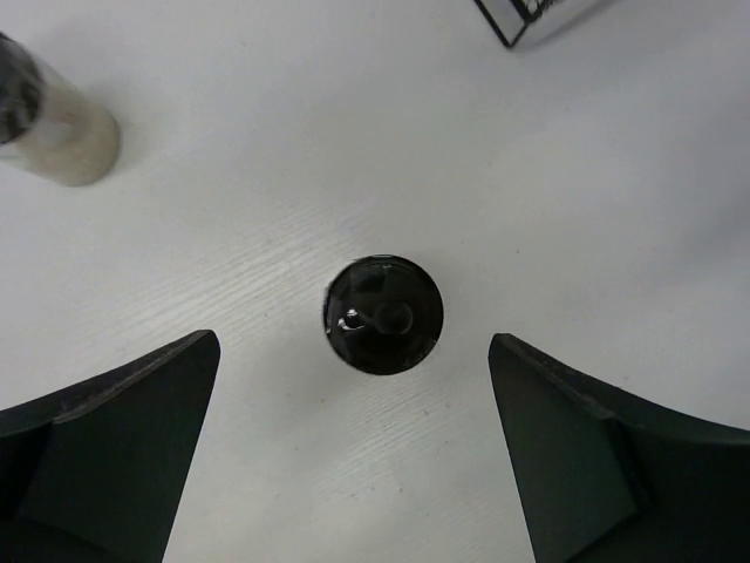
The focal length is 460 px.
In this picture, the silver-lidded jar is left of the gripper or right?
A. left
B. right
A
Project the fingertip-to-silver-lidded jar vector onto the approach axis: how long is it?
A. 15.3 centimetres
B. 26.2 centimetres
A
